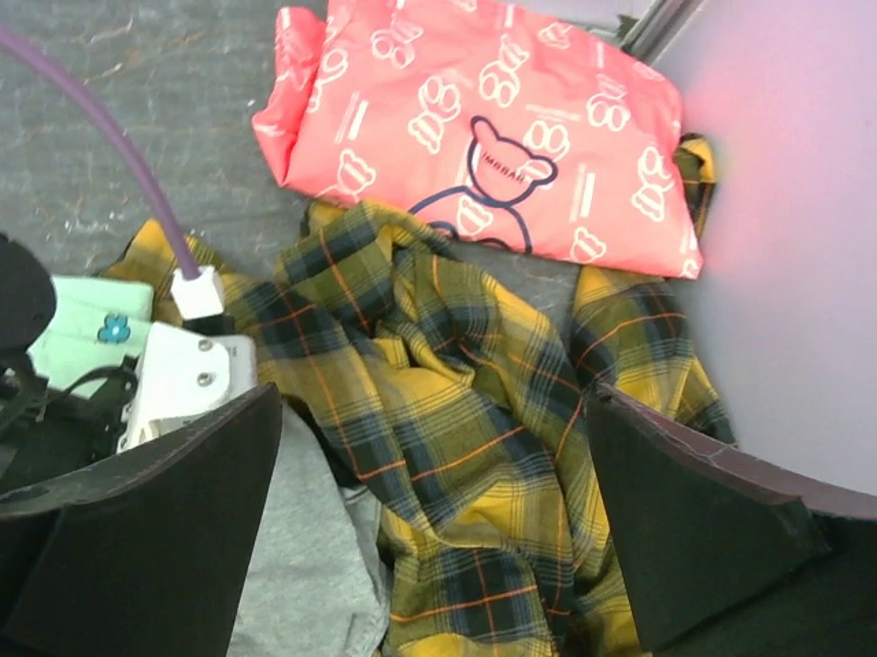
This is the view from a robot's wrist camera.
Does a forward move of 7cm take the gripper's fingertips past the plaid shirt seen at 443,389? (Y/N) N
Which side should the mint garment seen at 315,601 be moved toward, right or left in this photo, to come in line with the gripper? right
Please state whether the plaid shirt seen at 443,389 is down or up from the mint garment seen at 315,601 in the image frame. up
